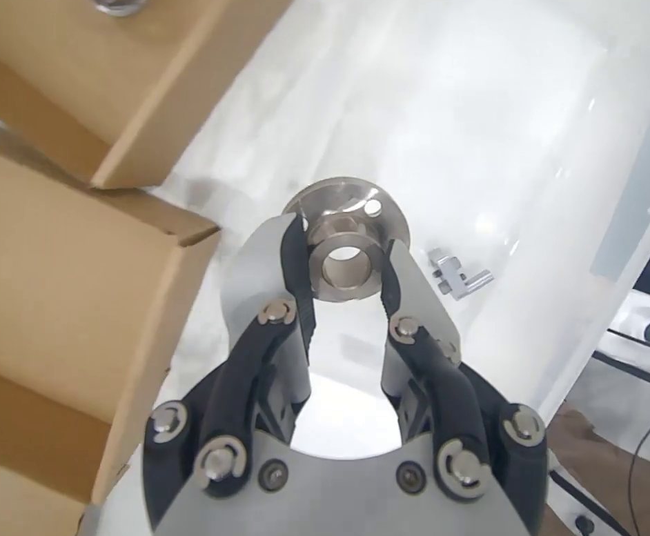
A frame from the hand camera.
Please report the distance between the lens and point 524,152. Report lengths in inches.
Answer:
9.5
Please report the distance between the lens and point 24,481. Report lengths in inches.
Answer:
8.6
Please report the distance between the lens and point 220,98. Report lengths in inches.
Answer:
8.5
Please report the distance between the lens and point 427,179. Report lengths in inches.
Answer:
9.7
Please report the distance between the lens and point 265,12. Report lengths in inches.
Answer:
7.3
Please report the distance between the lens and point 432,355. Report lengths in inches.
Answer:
3.4
